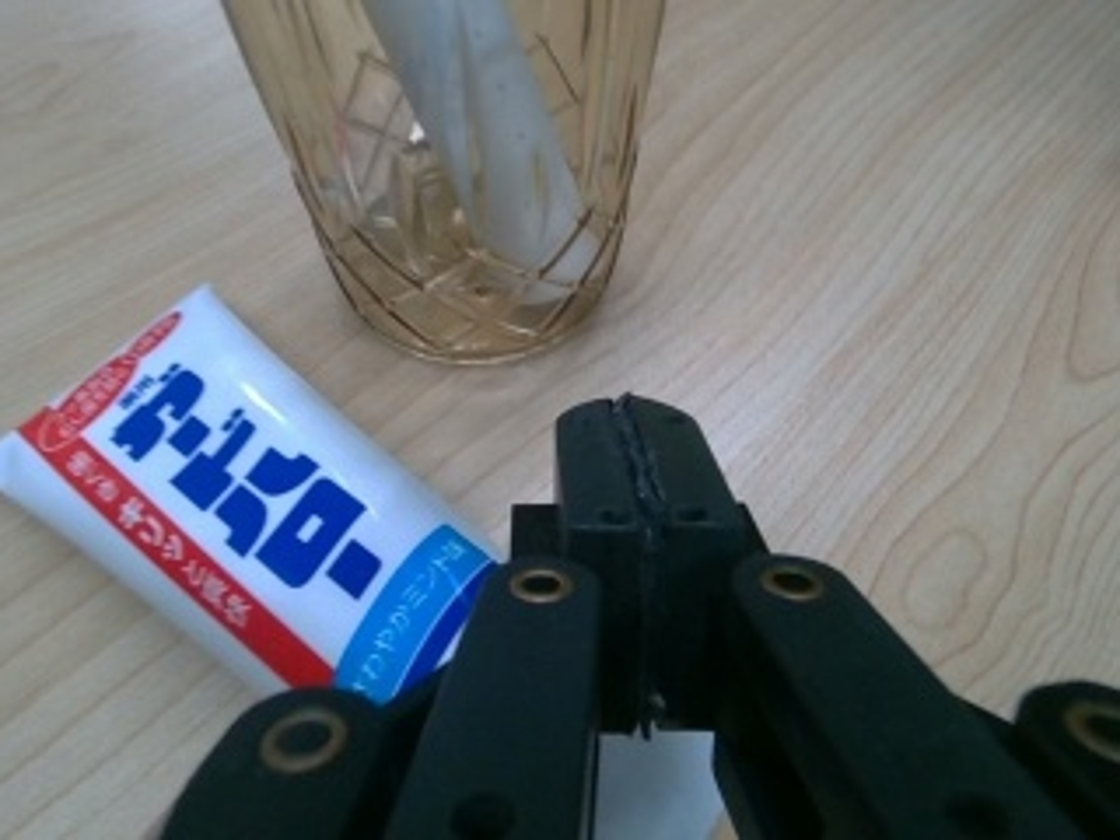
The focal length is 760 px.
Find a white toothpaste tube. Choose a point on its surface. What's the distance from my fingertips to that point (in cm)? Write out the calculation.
Where the fingertips would meet: at (604, 471), depth ≈ 11.4 cm
White toothpaste tube: at (190, 463), depth ≈ 13.6 cm
Ahead = object depth − fingertip depth = 13.6 − 11.4 = 2.2 cm
Right of the fingertips ≈ -7.2 cm
Down from the fingertips ≈ 0.0 cm
Total distance = √(ahead² + right² + down²) = √(2.2² + (-7.2)² + 0.0²) = 7.5 cm
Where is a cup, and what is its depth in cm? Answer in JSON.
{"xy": [453, 106], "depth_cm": 12.2}
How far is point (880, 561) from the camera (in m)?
0.154
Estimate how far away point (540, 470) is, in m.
0.164
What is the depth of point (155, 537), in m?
0.129
